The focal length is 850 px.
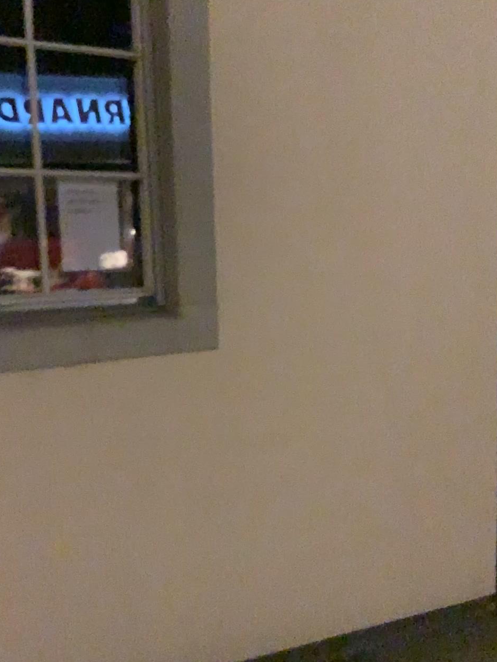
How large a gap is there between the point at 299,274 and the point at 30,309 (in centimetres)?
100

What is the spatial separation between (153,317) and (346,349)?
848 mm

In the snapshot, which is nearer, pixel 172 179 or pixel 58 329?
pixel 58 329

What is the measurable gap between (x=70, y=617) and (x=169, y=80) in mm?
1727

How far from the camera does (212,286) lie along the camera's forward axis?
285 cm

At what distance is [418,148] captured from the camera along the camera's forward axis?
339cm

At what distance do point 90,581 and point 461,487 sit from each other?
178cm

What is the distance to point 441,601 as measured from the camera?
369cm

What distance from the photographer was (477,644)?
3.44 m

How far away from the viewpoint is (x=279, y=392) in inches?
120

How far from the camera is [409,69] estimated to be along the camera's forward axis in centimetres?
333

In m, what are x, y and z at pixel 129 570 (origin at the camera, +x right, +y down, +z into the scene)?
(-0.39, 0.78, 2.73)

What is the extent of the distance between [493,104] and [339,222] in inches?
40.6

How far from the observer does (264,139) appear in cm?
294

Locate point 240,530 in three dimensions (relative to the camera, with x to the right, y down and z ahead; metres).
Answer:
(-0.03, 0.71, 2.99)

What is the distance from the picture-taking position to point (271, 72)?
2.95 m

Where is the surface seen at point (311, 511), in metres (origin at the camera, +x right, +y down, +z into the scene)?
(0.24, 0.68, 3.17)

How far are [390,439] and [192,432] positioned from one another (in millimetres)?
946

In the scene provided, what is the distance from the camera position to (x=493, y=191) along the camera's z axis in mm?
3704
